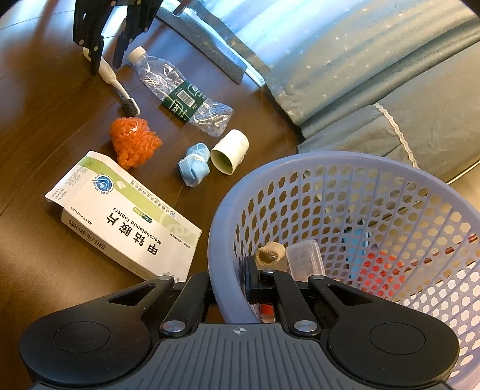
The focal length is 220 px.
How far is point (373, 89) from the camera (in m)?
0.612
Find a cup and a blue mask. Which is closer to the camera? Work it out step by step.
Cup: pixel (229, 152), depth ≈ 38.1 cm
Blue mask: pixel (194, 167), depth ≈ 31.5 cm
Comparison: 31.5 < 38.1
Closer to the camera: blue mask
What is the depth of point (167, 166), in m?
0.298
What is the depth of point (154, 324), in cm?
6.6
